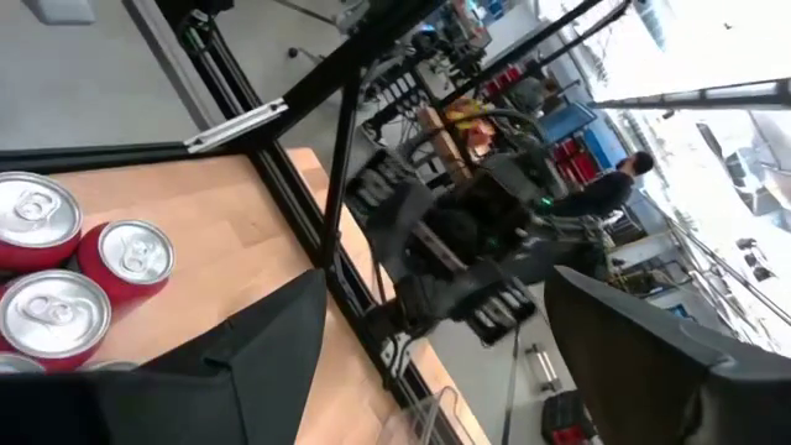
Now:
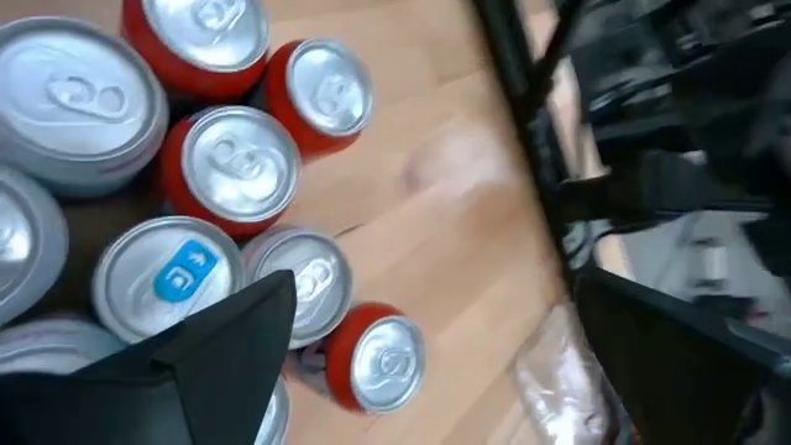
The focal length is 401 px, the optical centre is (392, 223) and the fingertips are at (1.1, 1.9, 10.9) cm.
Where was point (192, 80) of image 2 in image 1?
[8, 255]
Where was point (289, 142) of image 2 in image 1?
[100, 293]
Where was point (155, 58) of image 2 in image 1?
out of view
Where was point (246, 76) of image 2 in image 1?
[60, 249]
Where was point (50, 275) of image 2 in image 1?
out of view
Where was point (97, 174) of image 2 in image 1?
out of view
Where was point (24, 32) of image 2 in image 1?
out of view
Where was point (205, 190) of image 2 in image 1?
[19, 337]
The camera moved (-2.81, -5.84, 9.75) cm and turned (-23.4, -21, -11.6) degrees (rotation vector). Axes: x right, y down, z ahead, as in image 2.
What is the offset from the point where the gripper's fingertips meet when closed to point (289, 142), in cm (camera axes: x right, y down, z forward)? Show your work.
Match in image 1: (100, 293)
Lens distortion: small
Corrected for the turn = (100, 293) rotated by (23.4, 21, 11.6) degrees = (287, 89)
Shift in y = 89 - 142 = -53 px
Pixels from centre = 89 - 223 = -134 px
Depth = (focal length * move down - pixels from centre * move ahead) / shift = (401 * (-5.84) - (-134) * 9.75) / (-53) = (-2341.84 - (-1306.5)) / (-53) = -1035.34 / (-53) = 19.5 cm
Right of the camera = (x - centre x) * depth / focal length = (289 - 392) * 19.5 / 401 = -5.0 cm
Down from the camera = (y - centre y) * depth / focal length = (142 - 223) * 19.5 / 401 = -3.9 cm
From the fingertips = (right, down, depth) - fingertips = (-5.0, -3.9, 19.5) - (1.1, 1.9, 10.9) = (-6.1, -5.8, 8.6) cm
Between the fingers? no
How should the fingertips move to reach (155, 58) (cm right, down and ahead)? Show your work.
Match in image 1: out of view, so can't triangulate
Estimated depth: about 16.9 cm
Right of the camera: about -10.2 cm
Down from the camera: about -7.0 cm
From the fingertips = (right, down, depth) - fingertips = (-10.2, -7.0, 16.9) - (1.1, 1.9, 10.9) = (-11.3, -8.9, 6.0) cm
Between the fingers? no
